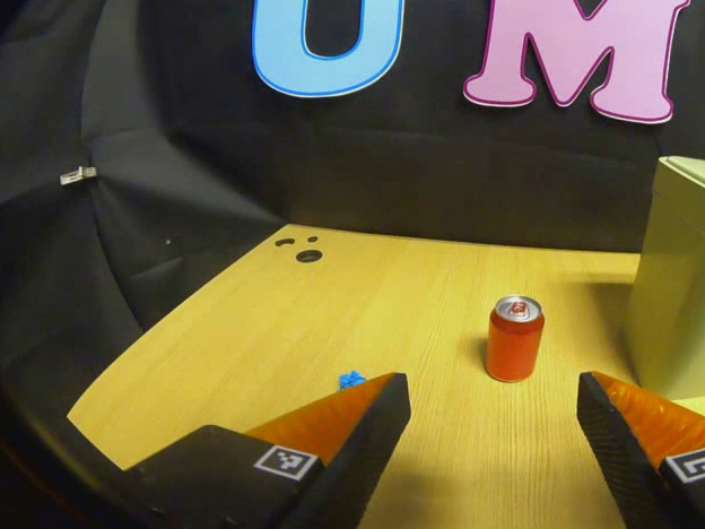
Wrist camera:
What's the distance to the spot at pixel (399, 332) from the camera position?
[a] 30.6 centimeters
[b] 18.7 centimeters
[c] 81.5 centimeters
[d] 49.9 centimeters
d
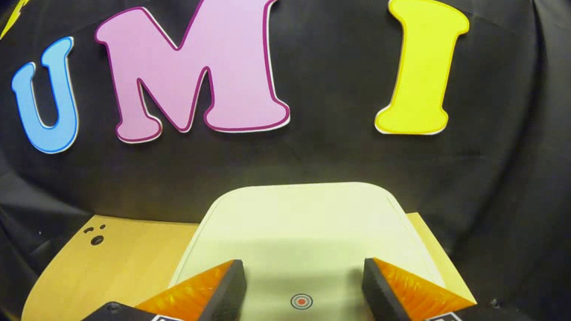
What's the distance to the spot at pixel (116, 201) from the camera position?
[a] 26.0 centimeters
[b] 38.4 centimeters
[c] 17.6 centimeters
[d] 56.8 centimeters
d
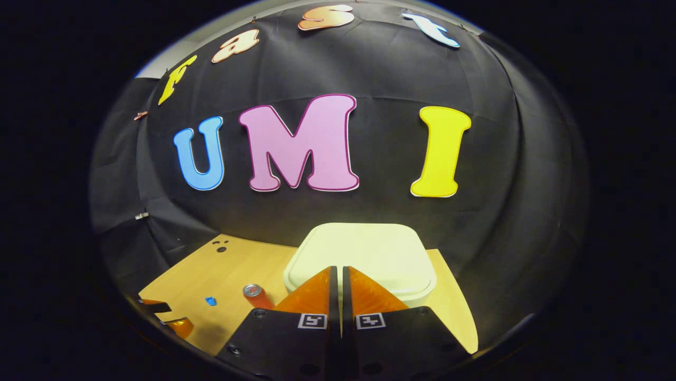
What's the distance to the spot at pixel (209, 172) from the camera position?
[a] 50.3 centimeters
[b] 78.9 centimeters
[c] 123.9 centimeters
a
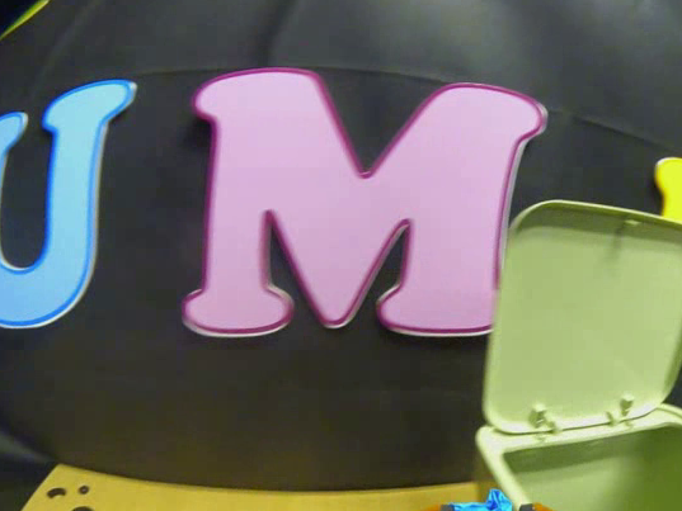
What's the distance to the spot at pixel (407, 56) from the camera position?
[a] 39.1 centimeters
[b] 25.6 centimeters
a
